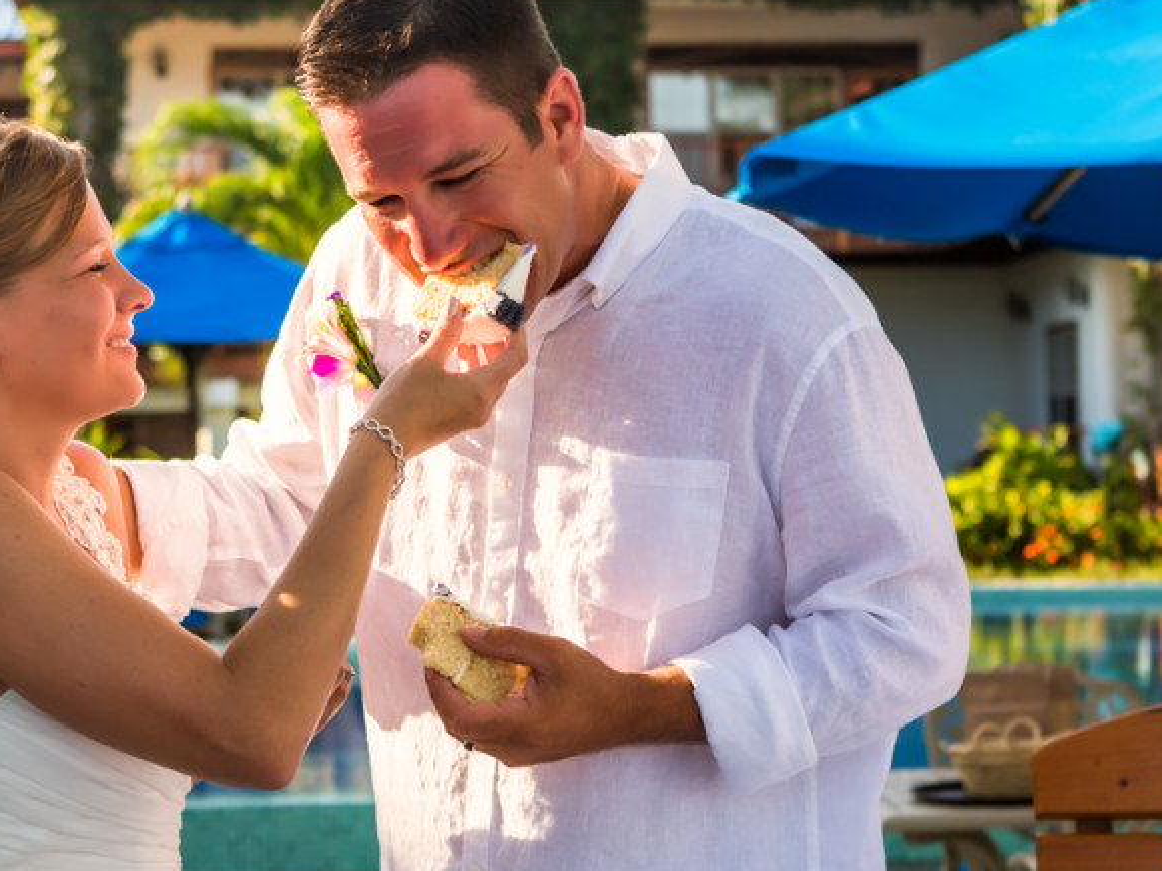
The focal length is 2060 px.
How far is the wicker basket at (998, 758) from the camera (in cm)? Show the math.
Edges: (950, 744), (1042, 744)
Actual size ~ 20.0 cm
Size in the image = 1042 - 950 = 92 px
Depth = focal length * actual size / size in the image = 2060 * 20.0 / 92 = 447.8 cm
